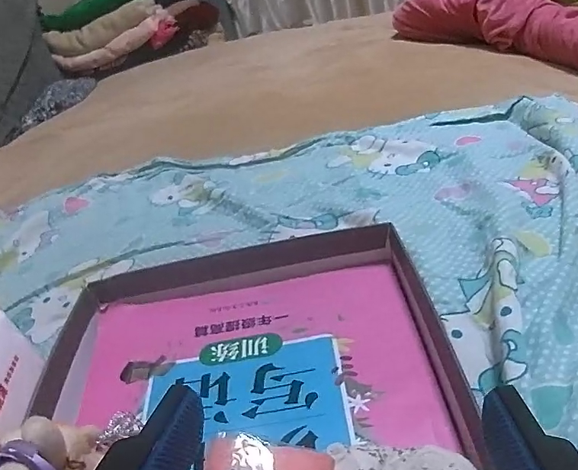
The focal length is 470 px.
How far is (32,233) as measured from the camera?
0.528 m

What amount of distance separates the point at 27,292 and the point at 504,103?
0.594 meters

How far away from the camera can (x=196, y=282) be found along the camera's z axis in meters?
0.325

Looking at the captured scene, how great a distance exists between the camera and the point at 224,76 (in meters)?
1.068

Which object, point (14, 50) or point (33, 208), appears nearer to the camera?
point (33, 208)

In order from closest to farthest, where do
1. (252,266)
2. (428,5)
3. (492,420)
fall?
(492,420)
(252,266)
(428,5)

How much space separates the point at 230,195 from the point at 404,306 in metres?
0.243

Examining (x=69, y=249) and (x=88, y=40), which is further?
(x=88, y=40)

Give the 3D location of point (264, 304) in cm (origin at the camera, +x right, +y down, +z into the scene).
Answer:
(-1.6, 4.5, 30.5)

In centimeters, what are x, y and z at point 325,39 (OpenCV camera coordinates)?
(9.2, -55.5, 125.2)

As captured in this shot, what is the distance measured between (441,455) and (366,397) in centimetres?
6.3

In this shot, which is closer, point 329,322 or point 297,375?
point 297,375

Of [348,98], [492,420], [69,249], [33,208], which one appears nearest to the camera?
[492,420]

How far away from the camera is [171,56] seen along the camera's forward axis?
1.722 meters

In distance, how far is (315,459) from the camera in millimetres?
143

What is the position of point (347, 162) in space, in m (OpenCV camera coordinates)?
(0.060, -0.077, 0.489)

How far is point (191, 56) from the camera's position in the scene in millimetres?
1542

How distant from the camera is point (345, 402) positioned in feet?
0.737

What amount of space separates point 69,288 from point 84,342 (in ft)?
0.428

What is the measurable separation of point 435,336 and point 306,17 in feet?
9.008

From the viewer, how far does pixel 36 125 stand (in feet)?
4.172

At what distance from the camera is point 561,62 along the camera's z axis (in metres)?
0.667

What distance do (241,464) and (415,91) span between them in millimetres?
635
